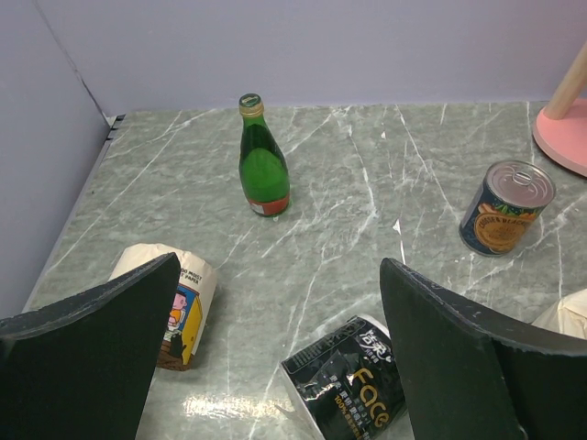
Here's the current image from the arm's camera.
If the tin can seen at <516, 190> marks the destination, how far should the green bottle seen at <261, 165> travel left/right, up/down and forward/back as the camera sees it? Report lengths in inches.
11.6 inches to the right, 1.4 inches down, 2.2 inches back
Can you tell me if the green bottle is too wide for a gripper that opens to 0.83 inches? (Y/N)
Y
